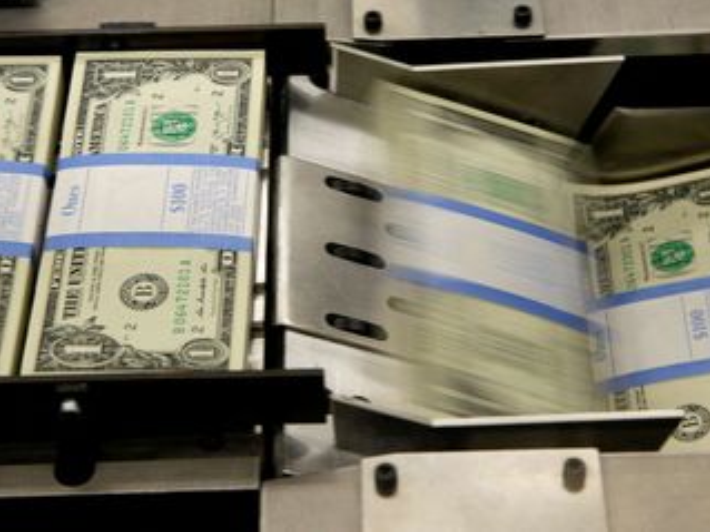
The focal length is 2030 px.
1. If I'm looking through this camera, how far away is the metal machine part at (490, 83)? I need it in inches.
The estimated depth of the metal machine part at (490, 83) from the camera is 30.2 in.
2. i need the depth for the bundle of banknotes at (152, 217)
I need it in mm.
The z-distance from the camera to the bundle of banknotes at (152, 217) is 703 mm.
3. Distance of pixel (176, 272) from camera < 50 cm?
no
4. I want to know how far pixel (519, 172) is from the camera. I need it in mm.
From where the picture was taken, pixel (519, 172) is about 765 mm away.
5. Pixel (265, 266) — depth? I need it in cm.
Seen from the camera, pixel (265, 266) lies at a depth of 71.3 cm.
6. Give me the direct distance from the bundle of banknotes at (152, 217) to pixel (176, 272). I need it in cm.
The actual distance between the bundle of banknotes at (152, 217) and pixel (176, 272) is close to 2.5 cm.
